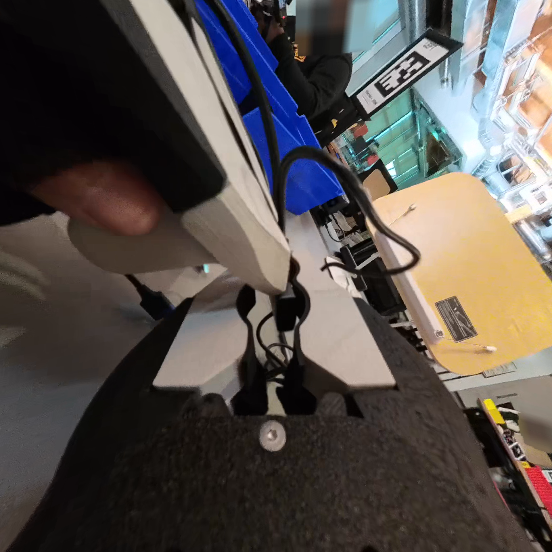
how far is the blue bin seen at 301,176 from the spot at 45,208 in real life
343 millimeters
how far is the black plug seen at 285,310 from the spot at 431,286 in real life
405 millimeters
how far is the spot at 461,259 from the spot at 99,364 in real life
522 millimeters
